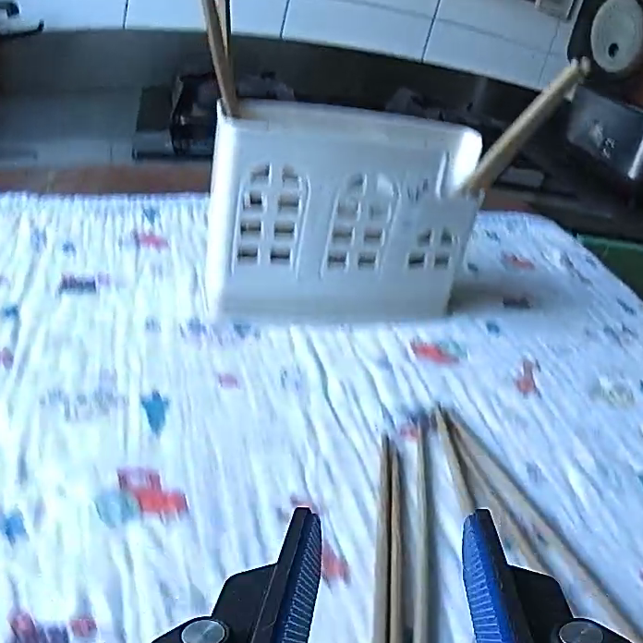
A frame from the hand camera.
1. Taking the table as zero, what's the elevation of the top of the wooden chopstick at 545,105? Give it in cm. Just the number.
21.9
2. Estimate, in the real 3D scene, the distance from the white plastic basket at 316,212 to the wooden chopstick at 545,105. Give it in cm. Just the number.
16.0
